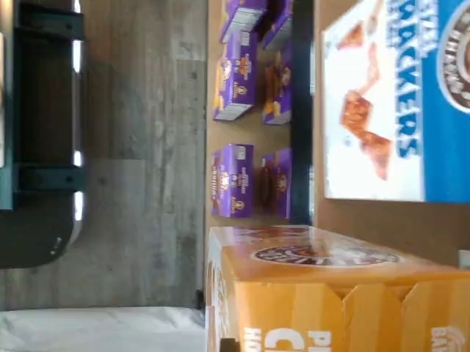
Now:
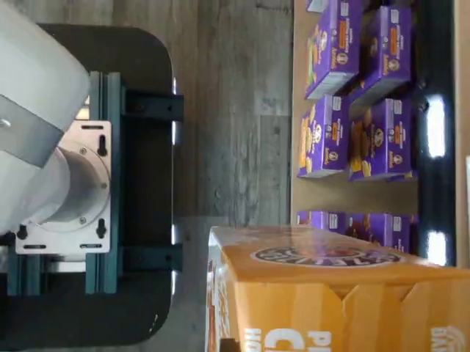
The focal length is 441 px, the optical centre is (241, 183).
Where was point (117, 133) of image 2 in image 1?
[11, 45]
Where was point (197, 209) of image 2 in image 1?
[112, 151]
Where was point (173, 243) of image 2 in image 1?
[75, 165]
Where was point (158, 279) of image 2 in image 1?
[59, 202]
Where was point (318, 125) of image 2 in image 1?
[228, 60]
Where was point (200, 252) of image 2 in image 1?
[117, 197]
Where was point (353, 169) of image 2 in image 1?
[266, 112]
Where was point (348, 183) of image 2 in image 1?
[262, 127]
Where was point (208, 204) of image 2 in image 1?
[123, 147]
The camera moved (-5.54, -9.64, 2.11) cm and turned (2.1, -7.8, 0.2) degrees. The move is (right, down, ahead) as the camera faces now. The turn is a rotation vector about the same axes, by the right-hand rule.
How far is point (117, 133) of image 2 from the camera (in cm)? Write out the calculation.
In image 1: (11, 45)
Lens distortion: small
Without the rotation = (11, 45) rotated by (-2.1, 7.8, -0.2) degrees = (84, 71)
Disparity in y = 71 - 133 = -62 px
Pixels from centre = 71 - 183 = -112 px
Depth = (focal length * move down - pixels from centre * move ahead) / disparity = (441 * (-9.64) - (-112) * 2.11) / (-62) = (-4251.24 - (-236.32)) / (-62) = -4014.92 / (-62) = 64.8 cm
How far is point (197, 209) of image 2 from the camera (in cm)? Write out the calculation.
In image 1: (112, 151)
Lens distortion: small
Without the rotation = (112, 151) rotated by (-2.1, 7.8, -0.2) degrees = (175, 168)
Disparity in y = 168 - 209 = -41 px
Pixels from centre = 168 - 183 = -15 px
Depth = (focal length * move down - pixels from centre * move ahead) / disparity = (441 * (-9.64) - (-15) * 2.11) / (-41) = (-4251.24 - (-31.65)) / (-41) = -4219.59 / (-41) = 102.9 cm
